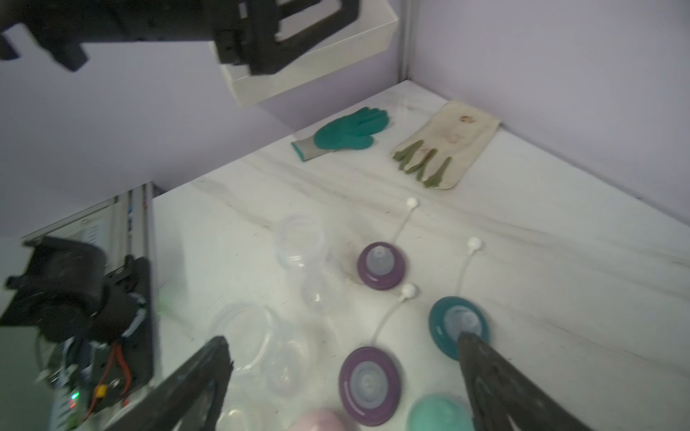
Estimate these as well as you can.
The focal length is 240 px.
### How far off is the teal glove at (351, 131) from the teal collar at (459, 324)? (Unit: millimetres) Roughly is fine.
Roughly 411 mm

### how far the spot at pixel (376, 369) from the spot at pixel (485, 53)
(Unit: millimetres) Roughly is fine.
Roughly 598 mm

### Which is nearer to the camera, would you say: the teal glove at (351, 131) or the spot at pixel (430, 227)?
The spot at pixel (430, 227)

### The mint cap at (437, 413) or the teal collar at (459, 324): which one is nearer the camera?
The mint cap

